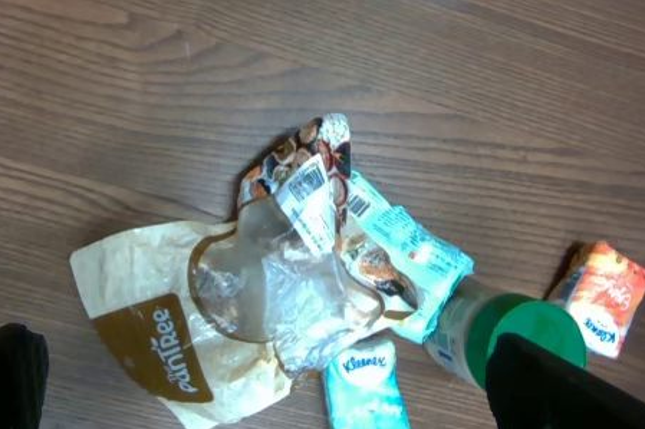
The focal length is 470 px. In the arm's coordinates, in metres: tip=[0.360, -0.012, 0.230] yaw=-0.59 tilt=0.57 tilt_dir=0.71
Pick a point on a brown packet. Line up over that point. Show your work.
Brown packet: at (227, 304)
Where the gripper would land: (209, 272)
Offset right in the picture: about 0.011 m
Offset up in the picture: about -0.019 m
Picture right, in the arm's axes = (cos(yaw), sin(yaw)) = (cos(-0.59), sin(-0.59)) = (0.831, -0.556)
Picture up, in the arm's axes = (-sin(yaw), cos(yaw)) = (0.556, 0.831)
Move = offset right * picture right + offset up * picture up = 0.011 * (0.831, -0.556) + (-0.019) * (0.556, 0.831) = (-0.001, -0.022) m
New position = tip + move = (0.360, -0.012) + (-0.001, -0.022) = (0.359, -0.034) m
Distance to move = sqrt((-0.001)^2 + (-0.022)^2) = 0.022 m
Lined up to begin with (within 0.02 m)? 0.022 >= 0.02, so no
